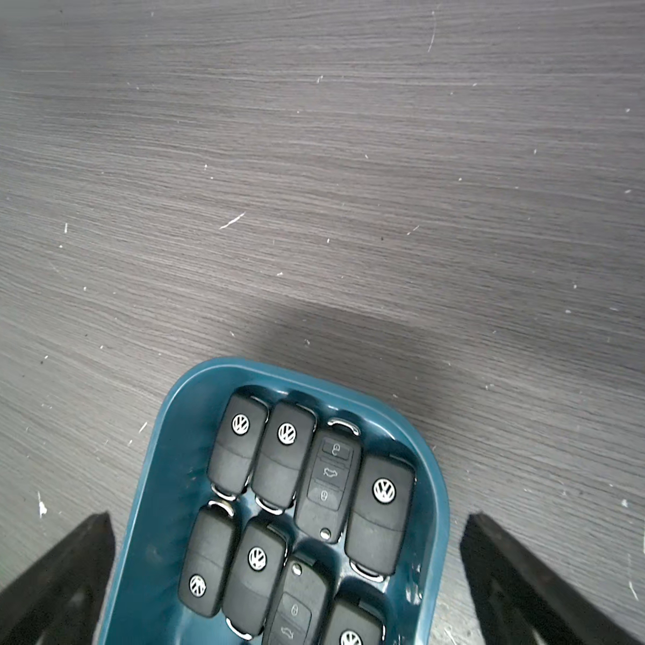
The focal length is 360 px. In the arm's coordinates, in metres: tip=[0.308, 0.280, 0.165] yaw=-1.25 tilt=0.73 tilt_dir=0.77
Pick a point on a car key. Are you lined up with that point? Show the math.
Car key: pixel (376, 529)
Going straight down, the gripper lands at: (382, 455)
Gap right in the image ≈ -0.005 m
Gap up in the image ≈ -0.040 m
Image right, in the arm's axes = (cos(yaw), sin(yaw)) = (cos(-1.25), sin(-1.25)) = (0.315, -0.949)
Image up, in the arm's axes = (-sin(yaw), cos(yaw)) = (0.949, 0.315)
Move = gap right × image right + gap up × image up = -0.005 × (0.315, -0.949) + (-0.040) × (0.949, 0.315) = (-0.040, -0.008) m
Goal = tip + move = (0.308, 0.280) + (-0.040, -0.008) = (0.268, 0.272) m
Distance to move = √((-0.040)² + (-0.008)²) = 0.041 m
Lined up (within 0.02 m)? 0.041 ≥ 0.02, so no
